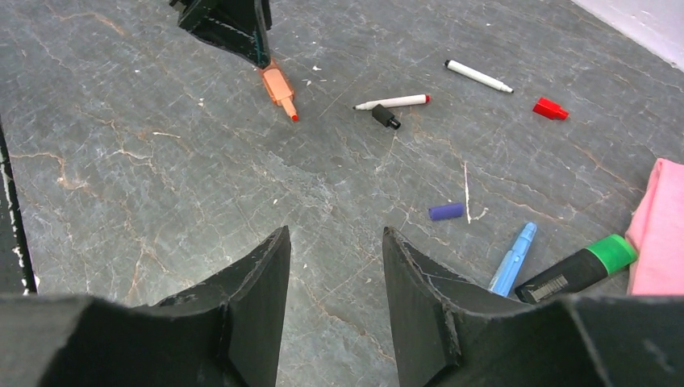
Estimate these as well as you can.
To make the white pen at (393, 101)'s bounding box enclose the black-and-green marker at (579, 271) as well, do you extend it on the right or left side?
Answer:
right
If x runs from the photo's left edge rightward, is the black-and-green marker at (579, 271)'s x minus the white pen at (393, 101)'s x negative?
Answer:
no
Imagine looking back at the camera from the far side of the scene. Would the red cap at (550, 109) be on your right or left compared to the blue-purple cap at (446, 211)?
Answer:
left
